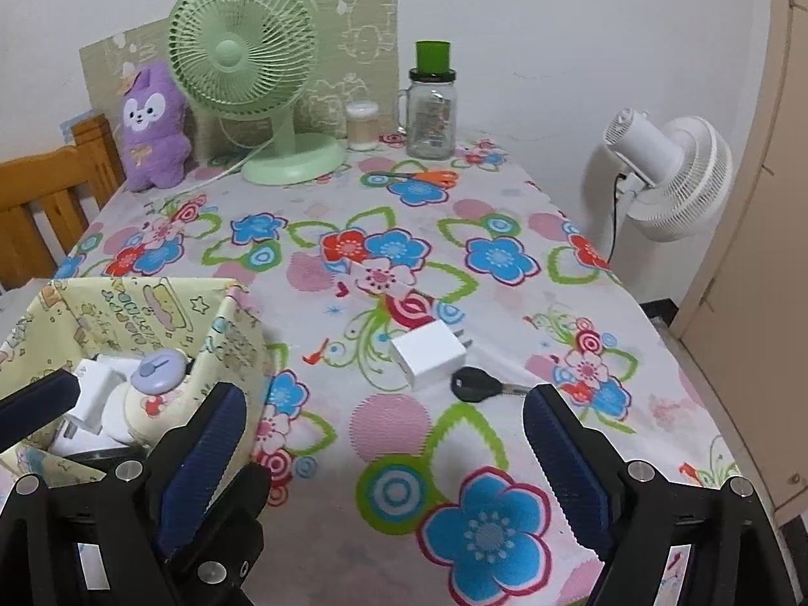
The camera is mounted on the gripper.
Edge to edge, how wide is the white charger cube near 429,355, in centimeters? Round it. 5cm
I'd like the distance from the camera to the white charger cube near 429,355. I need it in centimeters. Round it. About 28cm.
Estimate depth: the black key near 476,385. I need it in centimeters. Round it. The camera is 28cm from the black key near 476,385.
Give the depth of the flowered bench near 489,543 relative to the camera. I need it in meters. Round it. The depth is 0.20m.
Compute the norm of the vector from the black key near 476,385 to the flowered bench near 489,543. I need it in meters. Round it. Roughly 0.12m.
